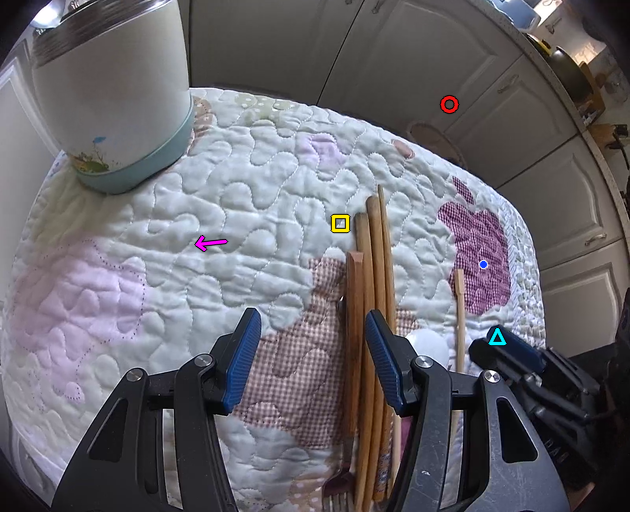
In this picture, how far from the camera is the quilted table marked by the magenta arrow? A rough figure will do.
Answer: 13cm
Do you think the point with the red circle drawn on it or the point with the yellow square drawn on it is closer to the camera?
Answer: the point with the yellow square drawn on it
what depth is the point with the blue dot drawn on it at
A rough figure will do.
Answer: 20cm
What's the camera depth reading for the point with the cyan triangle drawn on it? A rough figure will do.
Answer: 14cm
